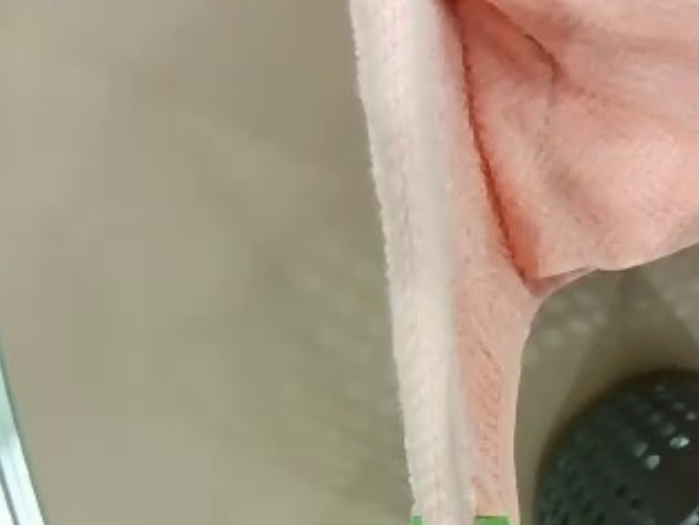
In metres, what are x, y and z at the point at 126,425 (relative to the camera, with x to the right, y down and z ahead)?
(-0.150, 0.105, 0.517)

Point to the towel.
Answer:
[427, 260]

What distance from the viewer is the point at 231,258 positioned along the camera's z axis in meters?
0.500

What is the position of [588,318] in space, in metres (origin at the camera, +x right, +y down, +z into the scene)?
(0.160, 0.036, 0.525)

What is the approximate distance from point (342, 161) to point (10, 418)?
38.1 cm

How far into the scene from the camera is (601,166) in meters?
0.476

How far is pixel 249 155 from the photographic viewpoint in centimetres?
48.7

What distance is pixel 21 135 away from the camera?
0.473 metres

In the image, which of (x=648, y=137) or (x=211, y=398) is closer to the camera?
(x=648, y=137)

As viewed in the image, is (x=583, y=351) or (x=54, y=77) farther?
(x=583, y=351)

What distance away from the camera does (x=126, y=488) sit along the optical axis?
0.526 meters

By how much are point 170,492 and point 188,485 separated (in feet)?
0.045

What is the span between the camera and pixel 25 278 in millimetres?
492

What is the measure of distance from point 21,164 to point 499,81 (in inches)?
11.51

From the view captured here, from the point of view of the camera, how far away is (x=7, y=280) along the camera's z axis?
0.490m

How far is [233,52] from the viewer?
47.4cm

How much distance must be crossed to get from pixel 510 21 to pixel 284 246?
192mm
